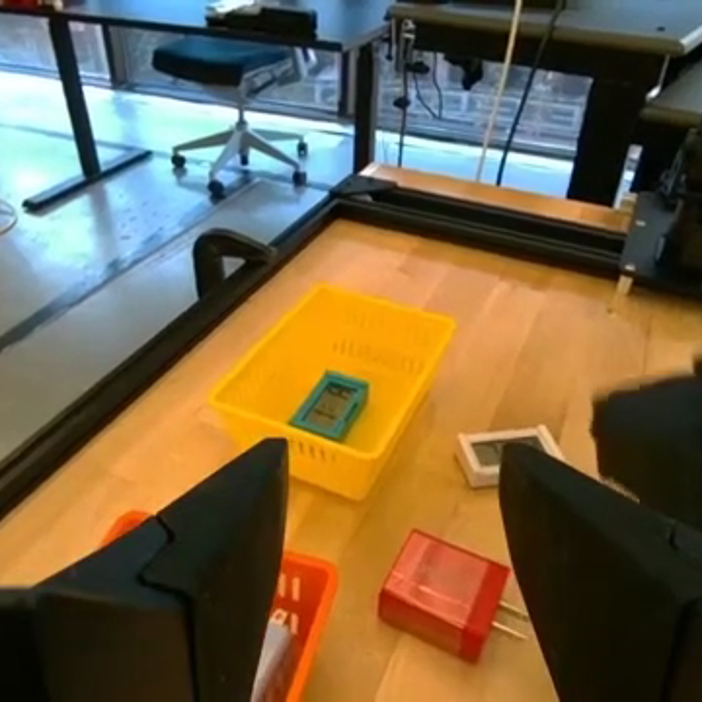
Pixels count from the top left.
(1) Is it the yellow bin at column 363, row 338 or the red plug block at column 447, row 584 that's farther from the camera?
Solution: It's the yellow bin.
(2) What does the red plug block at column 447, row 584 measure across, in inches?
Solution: I'd put it at 2.1 in.
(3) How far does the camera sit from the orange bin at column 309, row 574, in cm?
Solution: Around 29.2 cm.
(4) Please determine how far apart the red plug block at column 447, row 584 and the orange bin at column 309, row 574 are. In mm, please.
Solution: My estimate is 76 mm.
